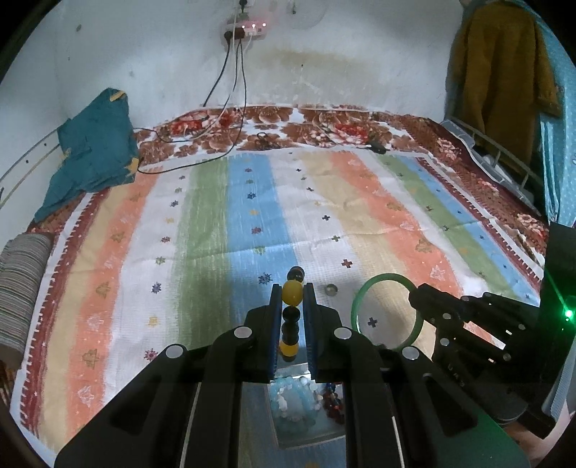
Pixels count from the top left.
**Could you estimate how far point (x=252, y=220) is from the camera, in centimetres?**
44

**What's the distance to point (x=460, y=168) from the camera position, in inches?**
30

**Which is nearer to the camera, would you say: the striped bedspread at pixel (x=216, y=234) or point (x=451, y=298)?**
point (x=451, y=298)

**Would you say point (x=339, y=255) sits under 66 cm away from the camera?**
Yes

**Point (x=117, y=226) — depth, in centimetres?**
40

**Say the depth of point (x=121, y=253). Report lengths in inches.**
14

